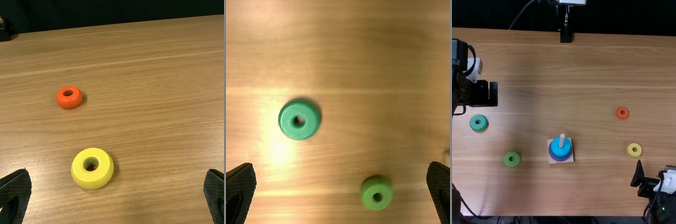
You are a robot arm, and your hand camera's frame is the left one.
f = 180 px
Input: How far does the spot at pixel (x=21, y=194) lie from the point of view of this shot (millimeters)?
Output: 88
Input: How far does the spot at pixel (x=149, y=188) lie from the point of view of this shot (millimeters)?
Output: 203
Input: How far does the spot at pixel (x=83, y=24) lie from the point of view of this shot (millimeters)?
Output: 660
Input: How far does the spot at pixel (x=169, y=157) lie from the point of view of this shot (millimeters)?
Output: 229
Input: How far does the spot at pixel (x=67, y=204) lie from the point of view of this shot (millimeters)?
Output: 196
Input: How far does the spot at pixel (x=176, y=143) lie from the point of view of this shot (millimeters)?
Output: 243
